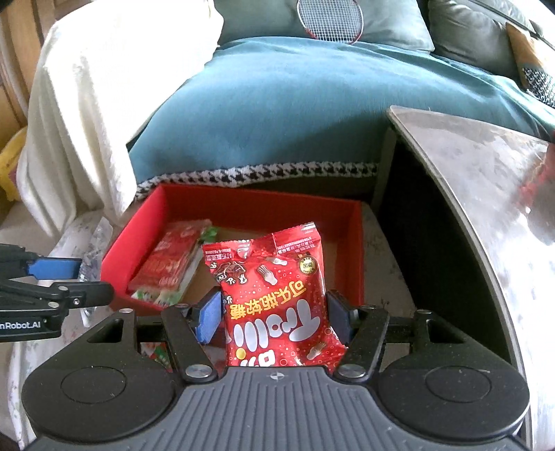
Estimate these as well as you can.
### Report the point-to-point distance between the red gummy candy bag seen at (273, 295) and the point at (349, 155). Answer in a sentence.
I get 25.0 cm.

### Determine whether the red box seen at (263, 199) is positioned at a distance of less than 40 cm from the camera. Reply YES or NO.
YES

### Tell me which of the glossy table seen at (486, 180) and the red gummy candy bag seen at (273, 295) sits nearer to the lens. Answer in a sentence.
The red gummy candy bag is nearer the lens.

